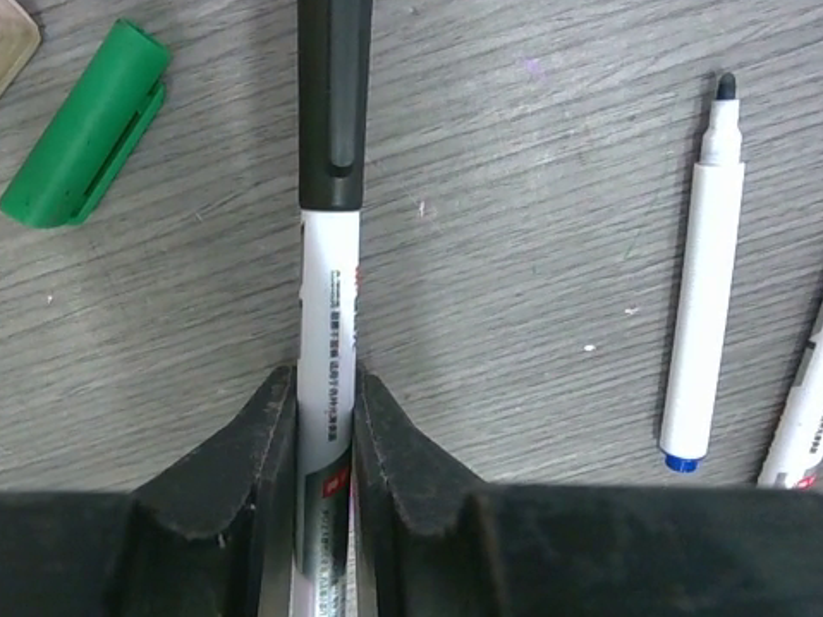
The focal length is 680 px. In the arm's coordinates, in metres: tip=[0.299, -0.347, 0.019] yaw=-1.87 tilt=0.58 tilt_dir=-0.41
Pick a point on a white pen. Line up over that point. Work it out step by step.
White pen: at (719, 171)
Where the gripper would land: (322, 383)
Offset right in the image ≈ 0.077 m
Offset up in the image ≈ 0.048 m
Image right, in the arm's axes = (cos(yaw), sin(yaw)) = (cos(-1.87), sin(-1.87)) = (-0.295, -0.956)
Image up, in the arm's axes = (-sin(yaw), cos(yaw)) = (0.956, -0.295)
Move = offset right × image right + offset up × image up = 0.077 × (-0.295, -0.956) + 0.048 × (0.956, -0.295) = (0.023, -0.088) m
New position = tip + move = (0.299, -0.347) + (0.023, -0.088) = (0.322, -0.435) m
Distance to move = √(0.023² + (-0.088)²) = 0.091 m
Lined up to begin with (within 0.02 m)? 0.091 ≥ 0.02, so no
